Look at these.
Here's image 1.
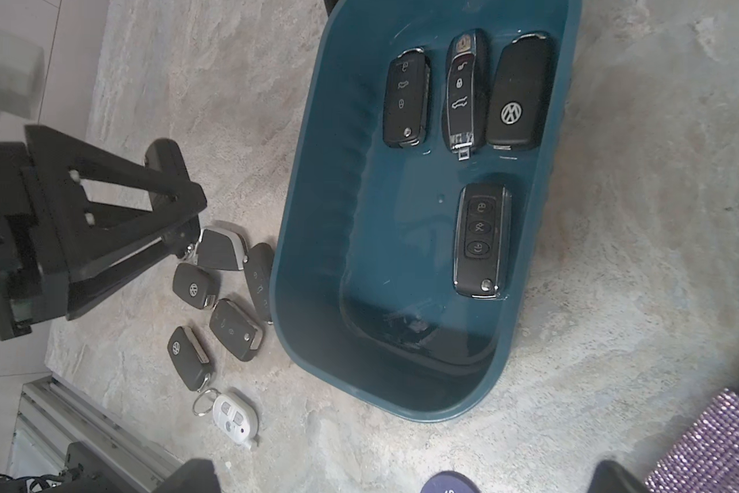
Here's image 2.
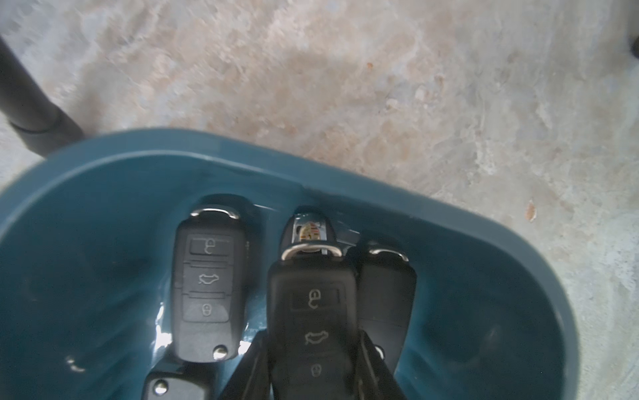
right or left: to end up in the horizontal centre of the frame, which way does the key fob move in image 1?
left
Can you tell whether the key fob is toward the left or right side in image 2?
left
